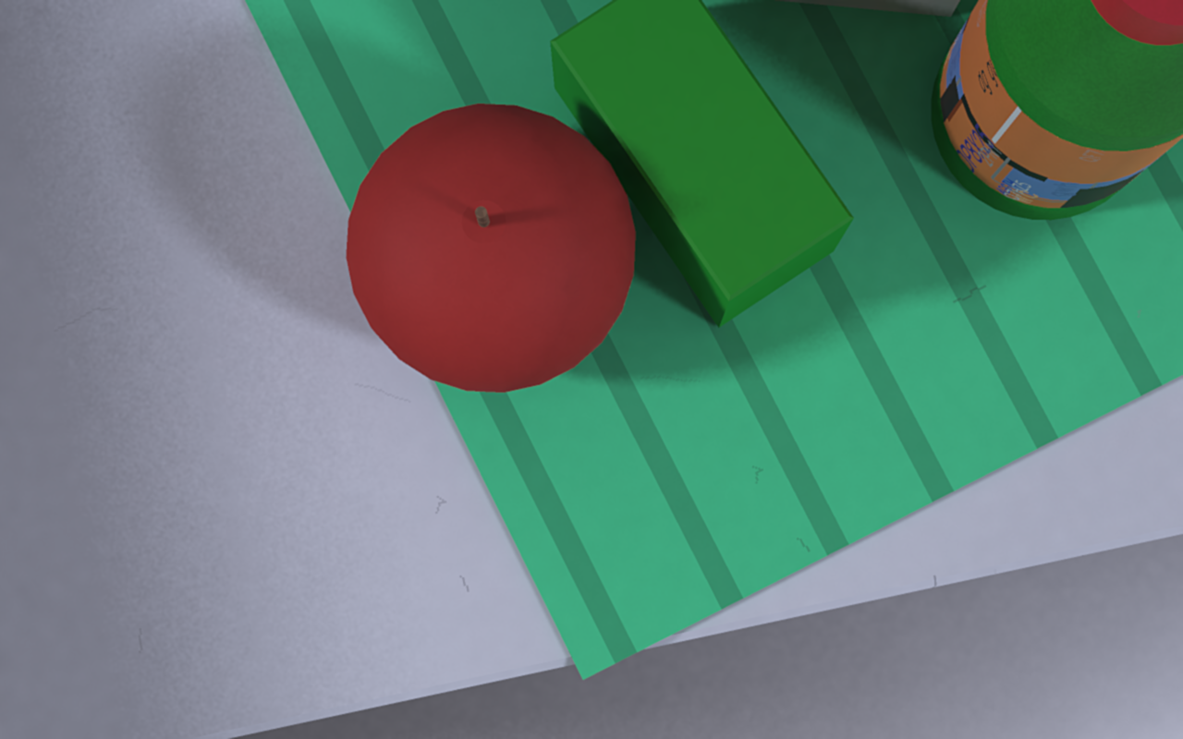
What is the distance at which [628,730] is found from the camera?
1.142 meters

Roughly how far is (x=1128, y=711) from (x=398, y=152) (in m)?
0.811

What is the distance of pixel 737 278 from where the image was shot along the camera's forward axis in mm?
452

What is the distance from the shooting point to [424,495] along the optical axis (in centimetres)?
49.1

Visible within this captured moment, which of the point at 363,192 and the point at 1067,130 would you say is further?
the point at 363,192

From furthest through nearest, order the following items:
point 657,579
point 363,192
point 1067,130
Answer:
1. point 657,579
2. point 363,192
3. point 1067,130

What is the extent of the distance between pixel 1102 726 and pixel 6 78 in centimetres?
81.8

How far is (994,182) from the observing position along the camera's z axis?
477 mm

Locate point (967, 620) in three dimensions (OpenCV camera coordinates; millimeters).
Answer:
(213, 143, 1148)

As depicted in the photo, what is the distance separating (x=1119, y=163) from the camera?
1.433 ft

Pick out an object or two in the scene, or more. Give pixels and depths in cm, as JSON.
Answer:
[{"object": "block", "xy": [699, 149], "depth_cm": 45.6}]

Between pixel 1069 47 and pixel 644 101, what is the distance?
0.100m

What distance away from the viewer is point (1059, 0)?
0.401m

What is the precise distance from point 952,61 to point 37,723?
0.879 ft

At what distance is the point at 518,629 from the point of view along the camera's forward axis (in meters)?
0.486

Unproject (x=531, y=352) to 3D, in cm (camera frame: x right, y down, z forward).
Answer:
(-1.3, -0.4, 44.5)

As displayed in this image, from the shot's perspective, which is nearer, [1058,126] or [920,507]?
[1058,126]

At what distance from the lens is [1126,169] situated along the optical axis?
17.51 inches
